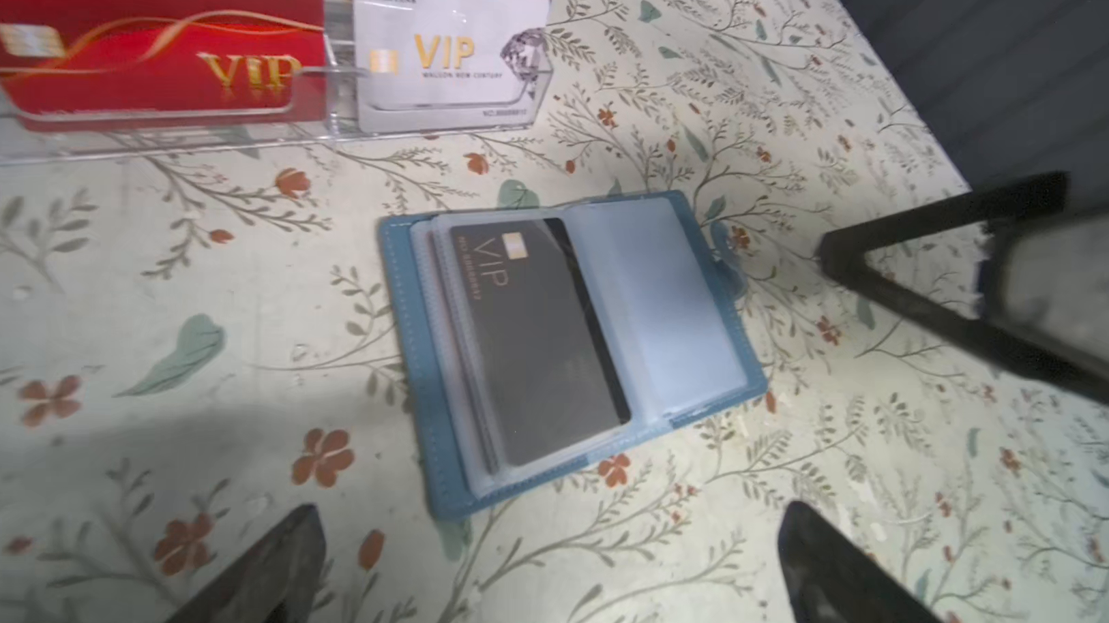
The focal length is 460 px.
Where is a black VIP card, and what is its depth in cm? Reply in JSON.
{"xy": [550, 373], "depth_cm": 17.2}
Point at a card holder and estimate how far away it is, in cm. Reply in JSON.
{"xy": [577, 344], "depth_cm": 18.3}
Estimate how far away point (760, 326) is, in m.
0.256
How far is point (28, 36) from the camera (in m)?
0.126
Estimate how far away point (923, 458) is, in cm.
27.0
